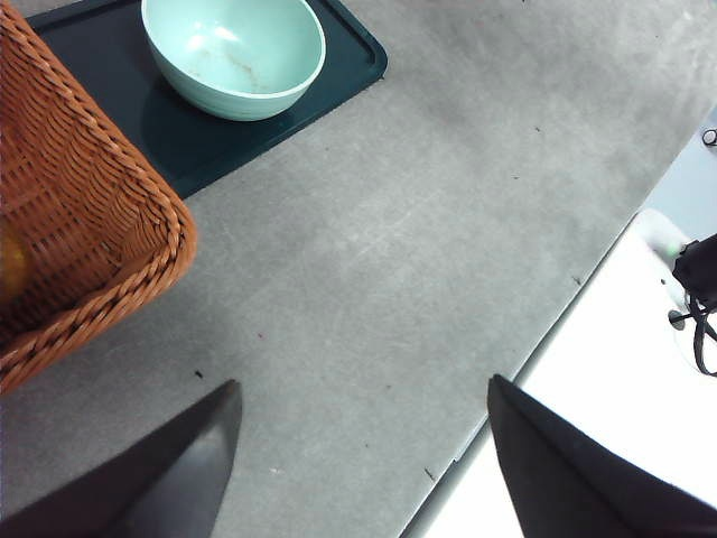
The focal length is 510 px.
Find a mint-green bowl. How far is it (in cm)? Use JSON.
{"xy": [234, 50], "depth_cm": 40.0}
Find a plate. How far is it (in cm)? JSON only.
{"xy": [201, 140], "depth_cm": 36.0}
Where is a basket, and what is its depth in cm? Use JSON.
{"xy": [78, 213], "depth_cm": 30.3}
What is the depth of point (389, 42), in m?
0.475
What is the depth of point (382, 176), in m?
0.411
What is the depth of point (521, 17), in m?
0.569
